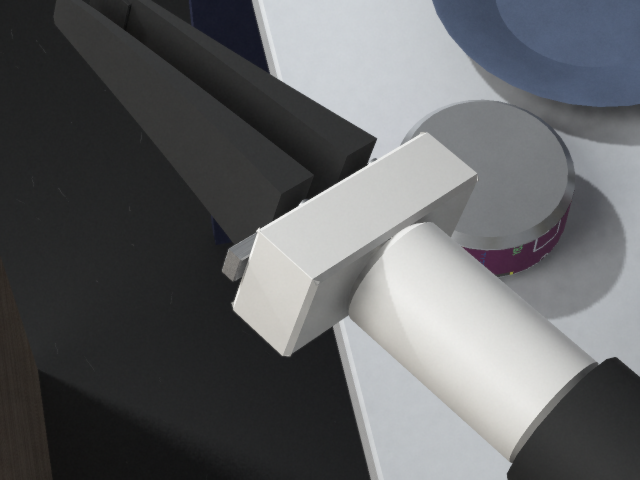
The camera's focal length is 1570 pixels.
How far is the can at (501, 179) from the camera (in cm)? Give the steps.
Actual size ≈ 8.5 cm
Edges: (459, 102), (544, 256)
Apparent size = √((544 − 459)² + (256 − 102)²) = 176 px
Depth = focal length × actual size / apparent size = 1570 × 8.5 / 176 = 75.8 cm
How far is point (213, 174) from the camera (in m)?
0.519
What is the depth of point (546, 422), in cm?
46.0
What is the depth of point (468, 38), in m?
0.799
